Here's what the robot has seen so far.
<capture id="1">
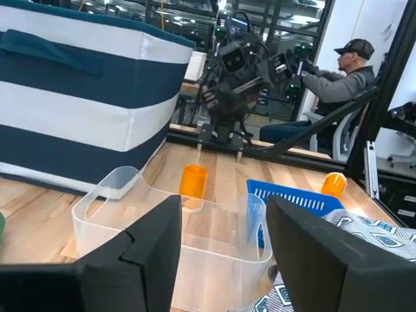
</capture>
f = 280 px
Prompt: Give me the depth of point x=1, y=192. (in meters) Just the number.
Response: 0.400

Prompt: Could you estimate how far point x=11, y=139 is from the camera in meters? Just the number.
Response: 0.410

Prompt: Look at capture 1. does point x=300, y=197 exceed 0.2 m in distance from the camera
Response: Yes.

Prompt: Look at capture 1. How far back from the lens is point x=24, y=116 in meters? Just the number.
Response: 0.392

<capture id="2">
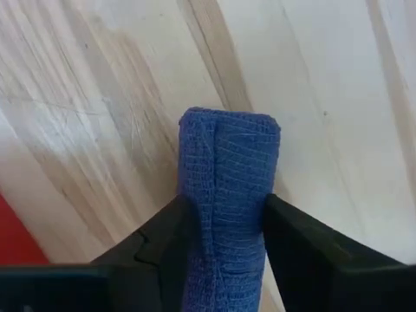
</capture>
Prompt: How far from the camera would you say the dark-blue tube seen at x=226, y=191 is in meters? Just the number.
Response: 0.101

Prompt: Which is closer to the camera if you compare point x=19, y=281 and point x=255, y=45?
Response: point x=19, y=281

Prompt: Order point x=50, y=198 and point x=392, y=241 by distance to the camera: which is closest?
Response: point x=50, y=198

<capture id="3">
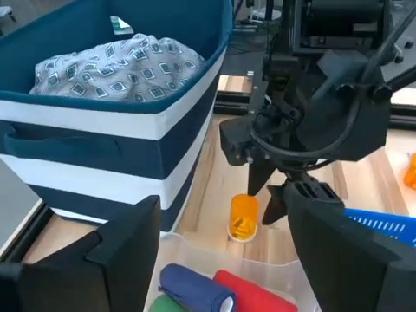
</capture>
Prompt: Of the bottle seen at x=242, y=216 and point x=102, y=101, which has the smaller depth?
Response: point x=102, y=101

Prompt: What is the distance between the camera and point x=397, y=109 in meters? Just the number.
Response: 0.629

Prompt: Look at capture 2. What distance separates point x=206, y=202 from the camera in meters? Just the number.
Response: 0.101

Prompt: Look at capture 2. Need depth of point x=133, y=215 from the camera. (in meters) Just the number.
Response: 0.137

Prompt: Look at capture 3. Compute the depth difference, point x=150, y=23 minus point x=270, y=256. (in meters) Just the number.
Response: 0.158

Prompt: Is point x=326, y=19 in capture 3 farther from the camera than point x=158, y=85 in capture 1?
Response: No.

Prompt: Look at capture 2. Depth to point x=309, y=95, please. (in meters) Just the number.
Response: 0.146

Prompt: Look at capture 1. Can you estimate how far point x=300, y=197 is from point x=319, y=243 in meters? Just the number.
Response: 0.424

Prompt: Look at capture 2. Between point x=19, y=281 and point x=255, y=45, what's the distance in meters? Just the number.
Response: 0.134

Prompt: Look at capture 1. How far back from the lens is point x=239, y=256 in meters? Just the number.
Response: 0.369

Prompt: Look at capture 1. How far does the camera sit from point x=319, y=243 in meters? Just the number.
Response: 0.069

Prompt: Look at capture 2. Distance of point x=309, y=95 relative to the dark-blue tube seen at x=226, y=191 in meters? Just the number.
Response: 0.077

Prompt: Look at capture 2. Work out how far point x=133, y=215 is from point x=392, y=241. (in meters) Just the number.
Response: 0.149

